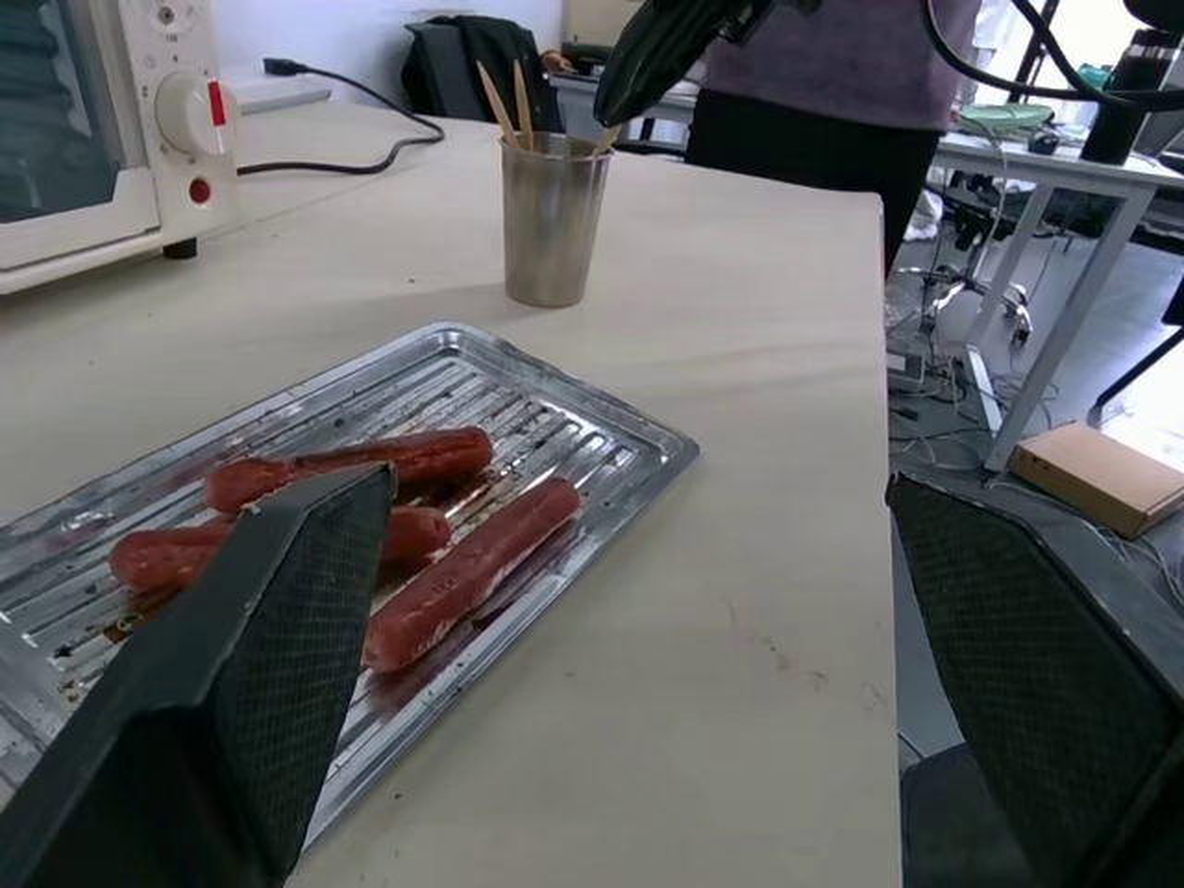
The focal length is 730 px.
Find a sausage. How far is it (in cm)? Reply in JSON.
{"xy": [417, 618], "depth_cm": 19.2}
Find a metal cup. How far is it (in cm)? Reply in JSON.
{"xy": [552, 184], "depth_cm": 39.1}
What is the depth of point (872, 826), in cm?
17.4
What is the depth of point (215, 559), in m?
0.07
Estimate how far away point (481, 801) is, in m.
0.17
